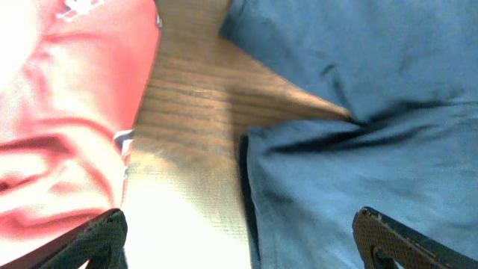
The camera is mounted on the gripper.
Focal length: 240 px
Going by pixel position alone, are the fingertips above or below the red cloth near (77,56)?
Below.

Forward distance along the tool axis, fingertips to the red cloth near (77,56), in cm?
10.8 centimetres.

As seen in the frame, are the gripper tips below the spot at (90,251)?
No.

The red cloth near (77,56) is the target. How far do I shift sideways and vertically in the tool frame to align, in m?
0.117 metres left / 0.047 metres up.

